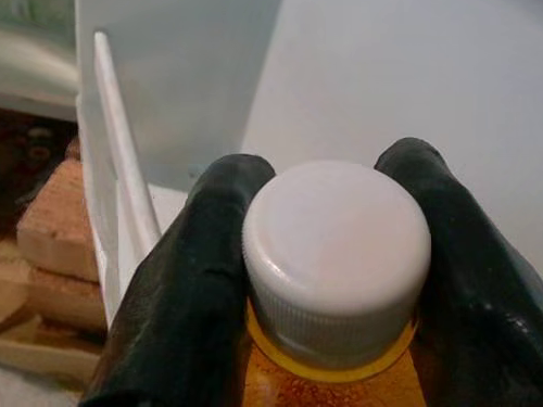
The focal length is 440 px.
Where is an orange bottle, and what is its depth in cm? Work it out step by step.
Position in the image: (330, 320)
Edges: (251, 284), (421, 284)
Span in pixels = 421 − 251 = 170 px
True span ≈ 2.4 cm
Distance = focal length × true span / span in pixels = 440 × 2.4 / 170 = 6.2 cm
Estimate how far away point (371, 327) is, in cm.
6.0
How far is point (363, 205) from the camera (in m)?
0.07
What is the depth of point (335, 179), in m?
0.07
